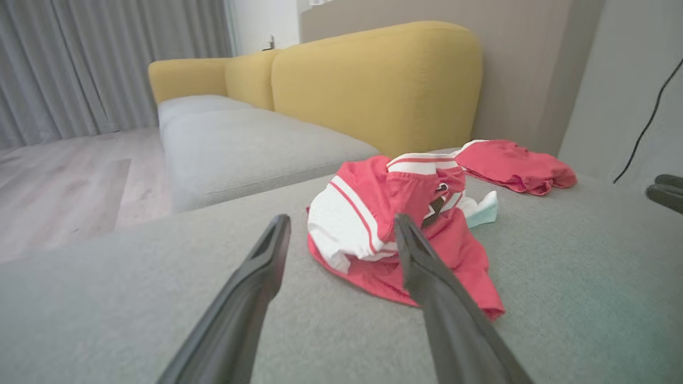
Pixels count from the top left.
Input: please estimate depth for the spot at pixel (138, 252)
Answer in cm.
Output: 28.8 centimeters.
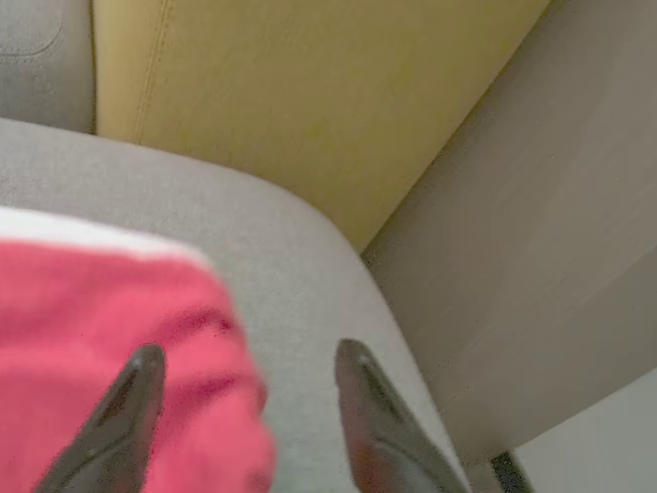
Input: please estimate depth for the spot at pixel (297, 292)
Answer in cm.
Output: 27.7 centimeters.
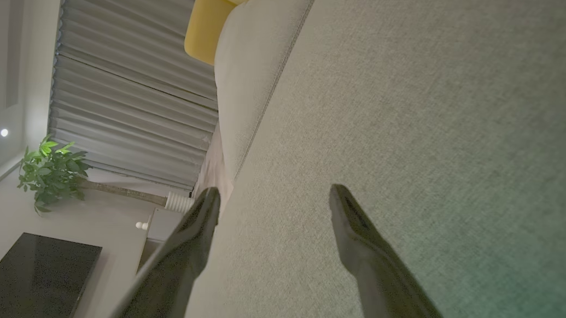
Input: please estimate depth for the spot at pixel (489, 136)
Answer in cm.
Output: 11.9 centimeters.
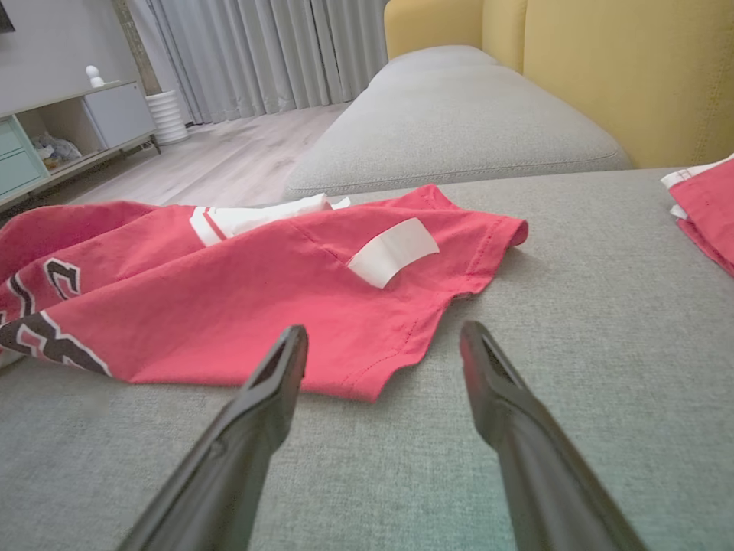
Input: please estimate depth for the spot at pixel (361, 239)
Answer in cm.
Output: 24.0 centimeters.
